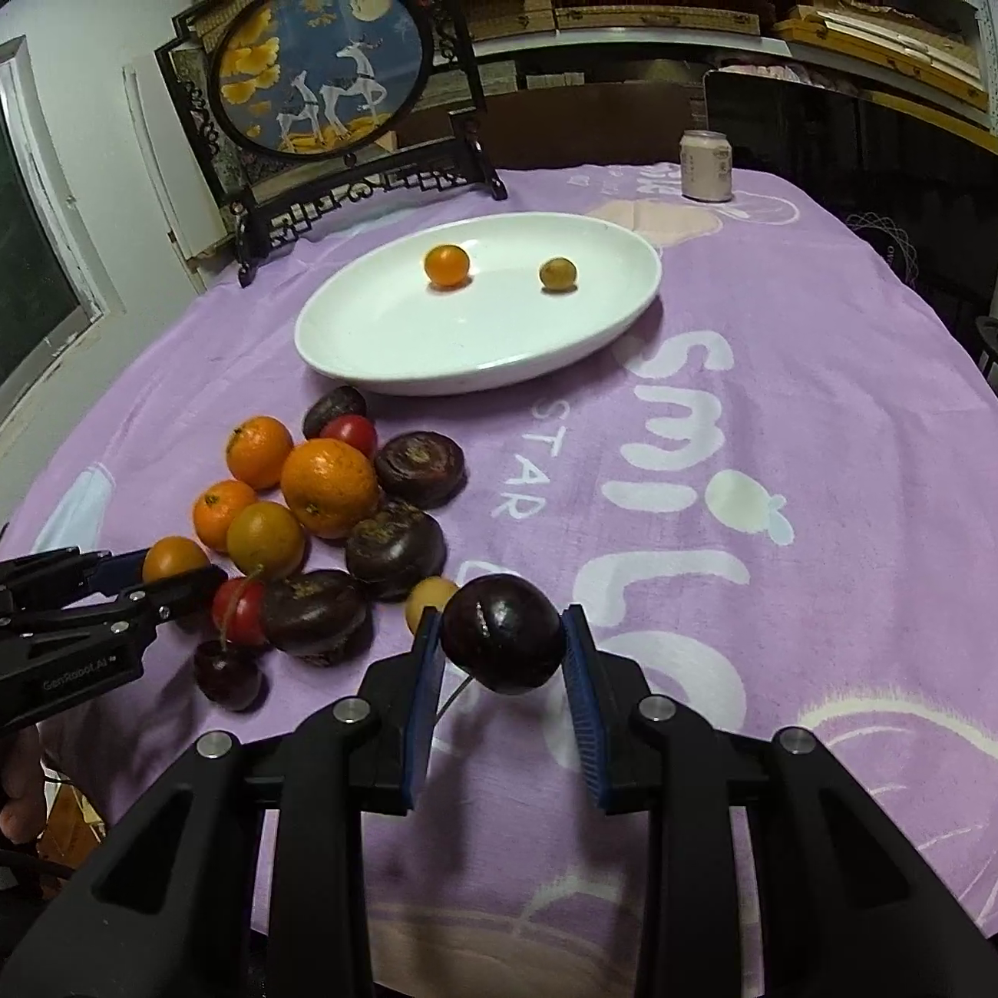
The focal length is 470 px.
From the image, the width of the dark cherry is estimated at 3.2 cm.
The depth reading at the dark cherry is 11.0 cm.
